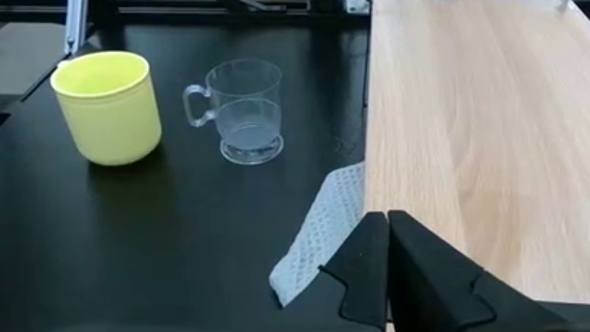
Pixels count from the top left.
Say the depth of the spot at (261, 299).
Approximately 36.0 centimetres.
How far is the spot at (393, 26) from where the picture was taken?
Approximately 38.4 centimetres.
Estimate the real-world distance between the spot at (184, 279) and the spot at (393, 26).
Approximately 26.9 centimetres.
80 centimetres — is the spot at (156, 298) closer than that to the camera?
Yep.
